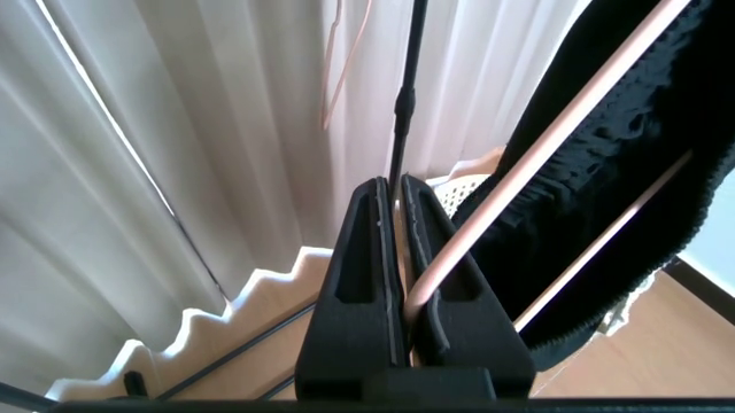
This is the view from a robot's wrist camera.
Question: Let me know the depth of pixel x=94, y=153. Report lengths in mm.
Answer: Approximately 669 mm.

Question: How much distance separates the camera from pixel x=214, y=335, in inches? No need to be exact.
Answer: I'd estimate 48 in.

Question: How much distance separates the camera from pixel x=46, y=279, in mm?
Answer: I'd say 759 mm.

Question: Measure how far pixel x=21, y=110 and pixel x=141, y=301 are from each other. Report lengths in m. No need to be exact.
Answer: About 0.58 m, straight-line.

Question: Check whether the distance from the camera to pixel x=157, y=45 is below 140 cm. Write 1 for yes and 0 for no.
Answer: 1

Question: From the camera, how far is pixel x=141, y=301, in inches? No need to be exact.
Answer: 39 in from the camera.

